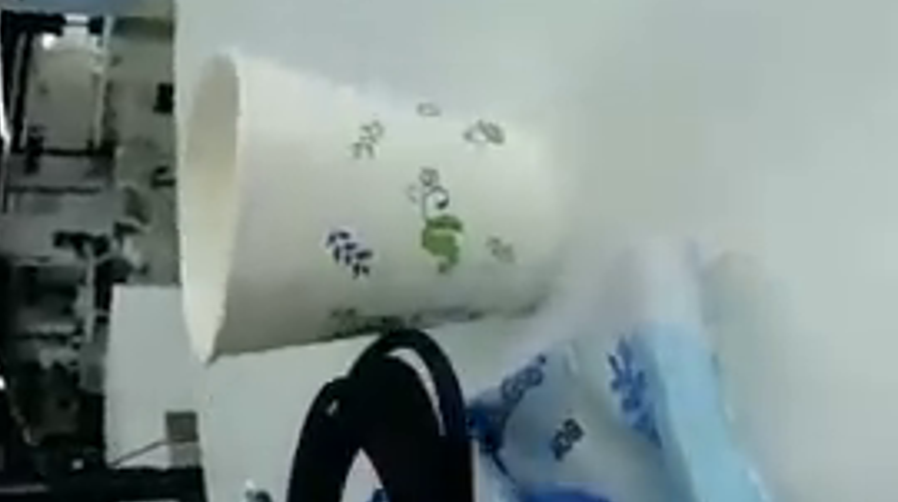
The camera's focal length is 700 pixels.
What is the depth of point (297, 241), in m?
0.137
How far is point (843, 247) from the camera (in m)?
0.104
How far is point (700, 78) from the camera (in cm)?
13.2
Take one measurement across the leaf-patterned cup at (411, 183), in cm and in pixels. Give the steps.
Real span ≈ 9.9 cm
Endpoints: (181, 211), (557, 166)
Apparent span = sqrt((557 - 181)^2 + (211 - 166)^2) = 379 px
